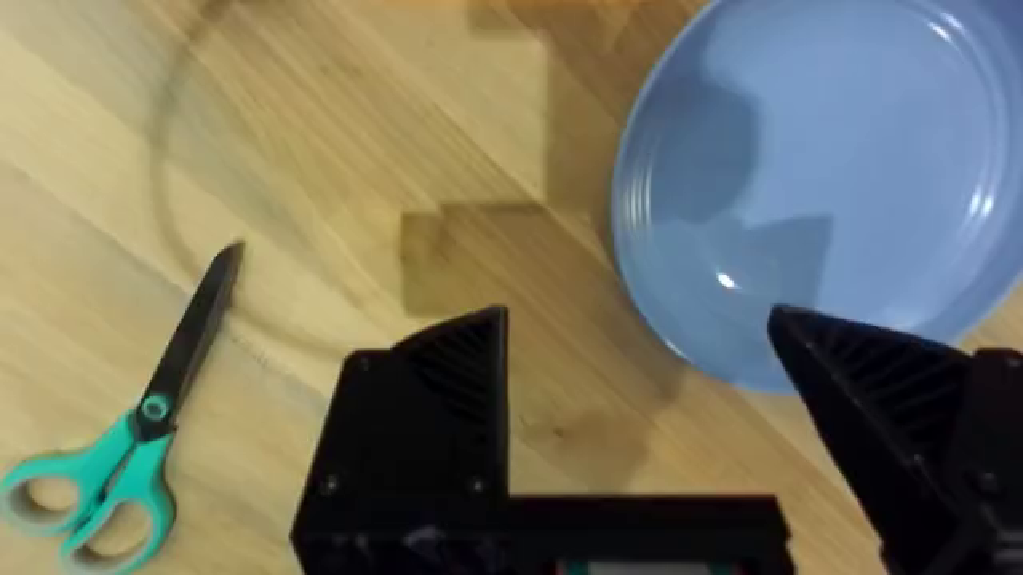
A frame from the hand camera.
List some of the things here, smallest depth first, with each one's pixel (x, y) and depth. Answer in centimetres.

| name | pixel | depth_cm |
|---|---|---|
| blue plate | [860, 160] | 24.7 |
| teal handled scissors | [125, 463] | 28.9 |

